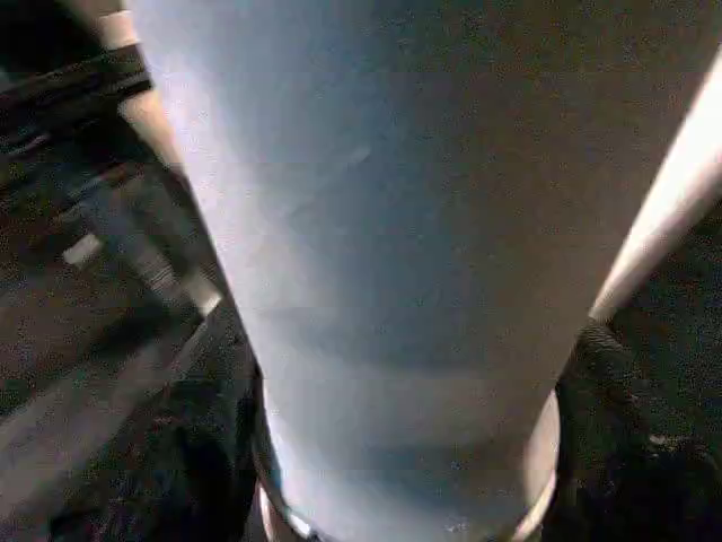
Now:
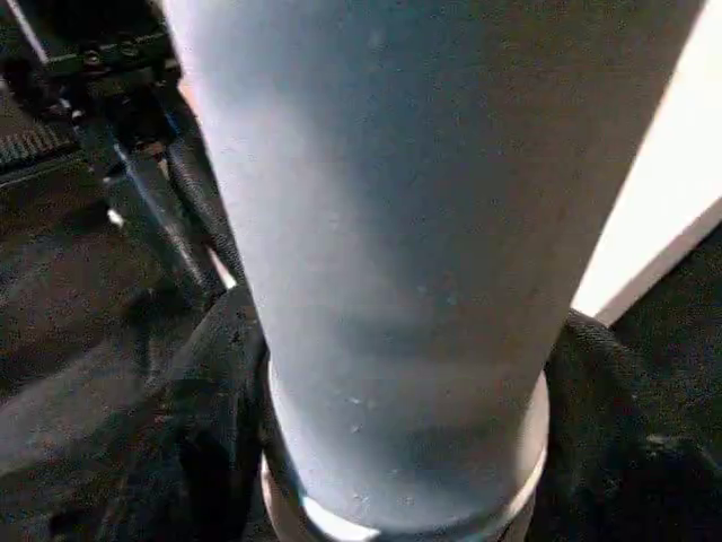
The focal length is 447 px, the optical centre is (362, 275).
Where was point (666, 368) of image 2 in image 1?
[669, 366]
